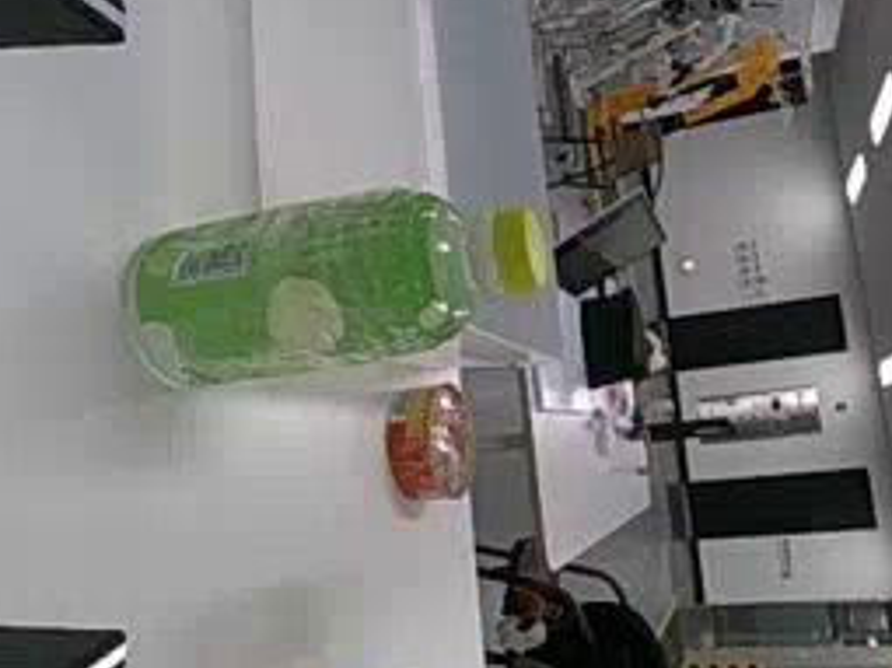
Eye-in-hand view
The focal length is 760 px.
**Question:** Need the bottle at x=306, y=288's length. Report lengths in centimeters. A rough figure will do. Format: JSON
**Answer:** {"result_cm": 15}

**Question:** What depth does the camera see the bottle at x=306, y=288 at? Report lengths in centimeters. A rough figure will do. Format: JSON
**Answer:** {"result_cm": 26}

**Question:** Give me the width of the bottle at x=306, y=288, please. Report lengths in centimeters. A rough figure will do. Format: JSON
**Answer:** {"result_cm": 6}

